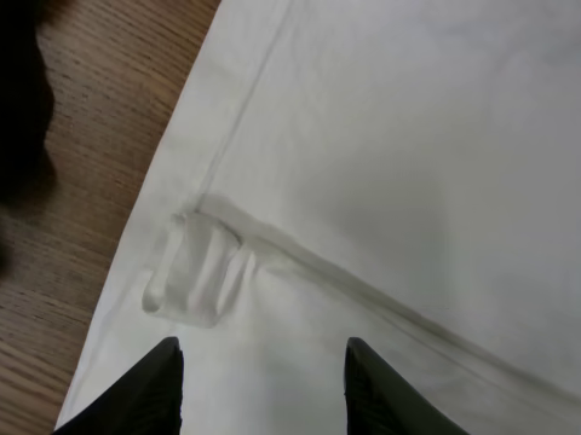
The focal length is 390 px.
### In this image, which is closer: the spot at pixel 361,74 or the spot at pixel 488,293?
The spot at pixel 361,74

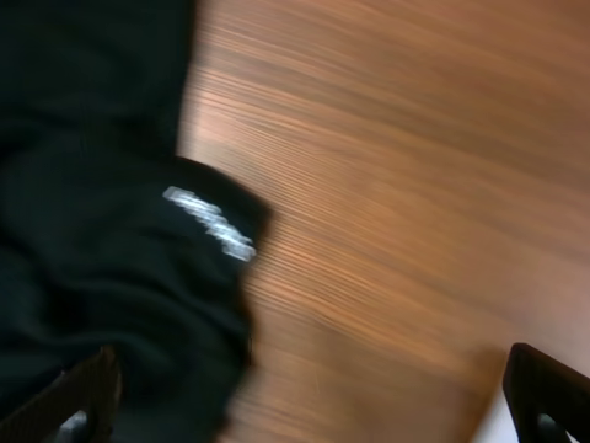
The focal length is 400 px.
### In this image, which is closer: the spot at pixel 282,422 or the spot at pixel 110,195?
The spot at pixel 110,195

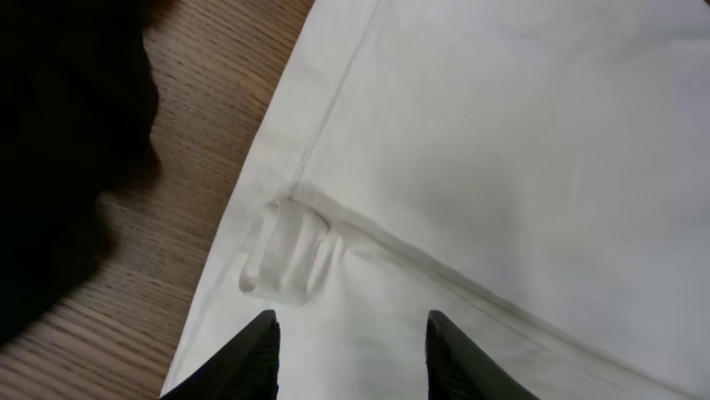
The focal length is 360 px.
### In this image, which is closer: the spot at pixel 472,379 or the spot at pixel 657,151?
The spot at pixel 472,379

